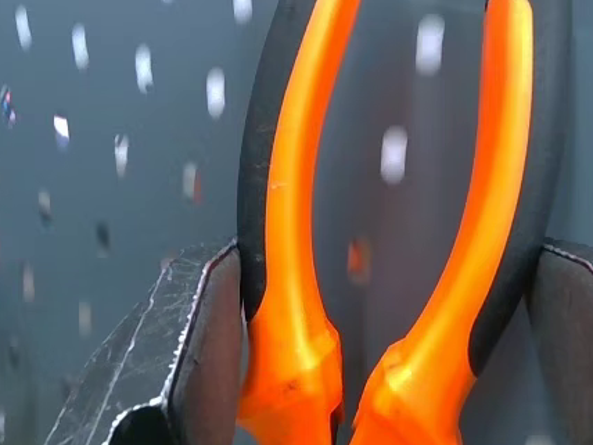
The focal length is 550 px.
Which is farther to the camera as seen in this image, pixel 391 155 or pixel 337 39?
pixel 391 155

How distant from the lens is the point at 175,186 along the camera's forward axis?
0.485 ft

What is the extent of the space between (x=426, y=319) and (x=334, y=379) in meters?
0.02

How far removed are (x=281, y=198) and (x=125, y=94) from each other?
8.1 centimetres

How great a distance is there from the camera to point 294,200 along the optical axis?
9.1 cm

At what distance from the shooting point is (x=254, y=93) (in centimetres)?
9.3

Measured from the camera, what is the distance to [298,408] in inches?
3.65

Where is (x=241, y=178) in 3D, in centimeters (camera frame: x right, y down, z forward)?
(-0.9, -0.8, 9.4)

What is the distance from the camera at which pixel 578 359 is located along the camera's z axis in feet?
0.25

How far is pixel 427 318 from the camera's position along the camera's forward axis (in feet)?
0.30

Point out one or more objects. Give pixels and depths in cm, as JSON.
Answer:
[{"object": "pliers", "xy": [463, 254], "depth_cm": 8.7}]

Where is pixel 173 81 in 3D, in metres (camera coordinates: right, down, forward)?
(-0.032, -0.037, 0.145)

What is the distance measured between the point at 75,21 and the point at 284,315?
0.12m

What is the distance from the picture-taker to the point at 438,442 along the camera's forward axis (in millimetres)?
89

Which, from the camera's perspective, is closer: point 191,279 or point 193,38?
point 191,279

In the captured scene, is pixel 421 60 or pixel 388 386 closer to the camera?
pixel 388 386

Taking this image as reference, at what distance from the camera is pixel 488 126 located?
8.5cm

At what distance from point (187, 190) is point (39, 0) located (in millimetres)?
76
